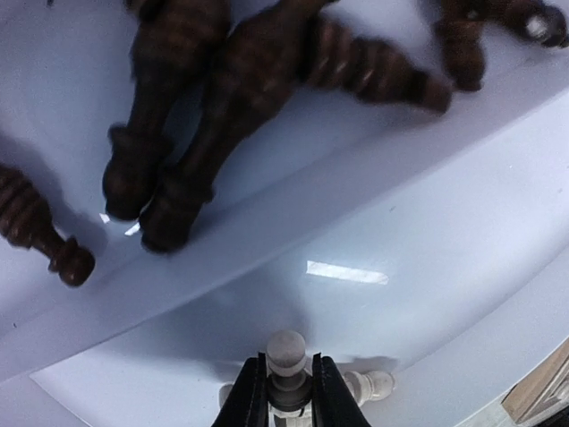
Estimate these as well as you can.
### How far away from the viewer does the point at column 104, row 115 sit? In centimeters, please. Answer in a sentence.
Seen from the camera, the point at column 104, row 115 lies at a depth of 6.5 centimeters.

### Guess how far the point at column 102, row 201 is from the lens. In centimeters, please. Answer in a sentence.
The point at column 102, row 201 has a depth from the camera of 7.2 centimeters.

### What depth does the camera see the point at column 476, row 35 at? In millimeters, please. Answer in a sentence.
From where the picture was taken, the point at column 476, row 35 is about 62 millimeters away.

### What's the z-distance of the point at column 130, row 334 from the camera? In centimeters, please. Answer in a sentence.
In this image, the depth of the point at column 130, row 334 is roughly 8.9 centimeters.

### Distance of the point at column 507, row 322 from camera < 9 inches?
yes

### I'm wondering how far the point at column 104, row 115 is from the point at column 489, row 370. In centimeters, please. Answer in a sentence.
The vector from the point at column 489, row 370 to the point at column 104, row 115 has a length of 15.7 centimeters.

